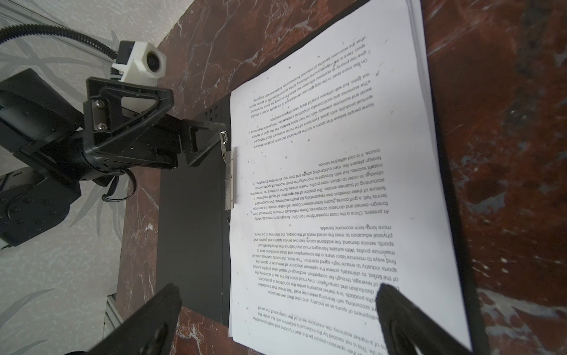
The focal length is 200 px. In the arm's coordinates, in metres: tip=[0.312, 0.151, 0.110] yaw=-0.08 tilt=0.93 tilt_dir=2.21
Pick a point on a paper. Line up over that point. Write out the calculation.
Paper: at (339, 222)
Where the gripper would land: (350, 260)
Error right in the picture ≈ -0.007 m
Error up in the picture ≈ 0.029 m
Picture right, in the arm's axes = (cos(yaw), sin(yaw)) = (cos(-0.08), sin(-0.08)) = (0.997, -0.080)
Picture up, in the arm's axes = (-sin(yaw), cos(yaw)) = (0.080, 0.997)
Move = error right · picture right + error up · picture up = -0.007 · (0.997, -0.080) + 0.029 · (0.080, 0.997) = (-0.005, 0.029) m
Target = tip + move = (0.312, 0.151) + (-0.005, 0.029) = (0.307, 0.180) m
Length of the move = √((-0.005)² + 0.029²) = 0.029 m
Lined up before the move (within 0.02 m)? 0.029 ≥ 0.02, so no
